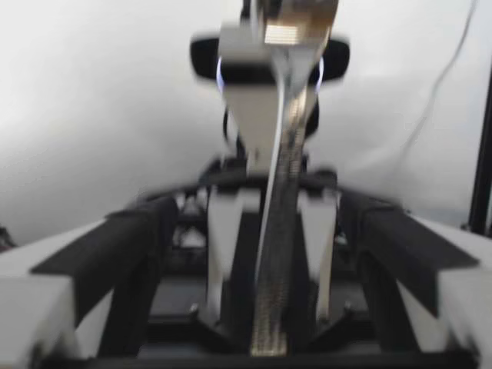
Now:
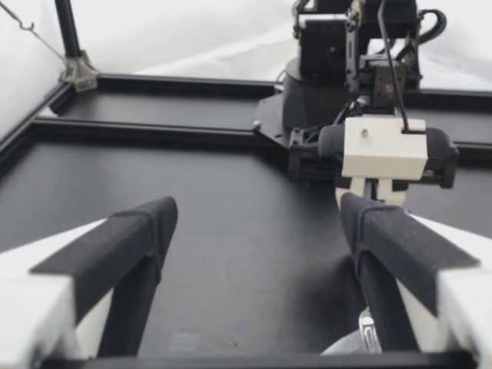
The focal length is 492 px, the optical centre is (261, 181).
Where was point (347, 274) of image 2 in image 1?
out of view
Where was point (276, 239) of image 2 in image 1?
out of view
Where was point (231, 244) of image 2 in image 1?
out of view
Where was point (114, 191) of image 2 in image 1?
out of view
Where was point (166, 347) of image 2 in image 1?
out of view
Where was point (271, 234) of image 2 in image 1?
out of view
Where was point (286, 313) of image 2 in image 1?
out of view
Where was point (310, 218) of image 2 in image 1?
out of view
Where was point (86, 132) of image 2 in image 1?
out of view
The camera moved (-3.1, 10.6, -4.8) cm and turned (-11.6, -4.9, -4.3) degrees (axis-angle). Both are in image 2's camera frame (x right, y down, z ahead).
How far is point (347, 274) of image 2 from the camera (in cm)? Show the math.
Same point in image 1: out of view, so can't triangulate
Depth ~ 47.1 cm
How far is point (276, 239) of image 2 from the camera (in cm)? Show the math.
Same point in image 1: out of view, so can't triangulate
Depth ~ 51.4 cm
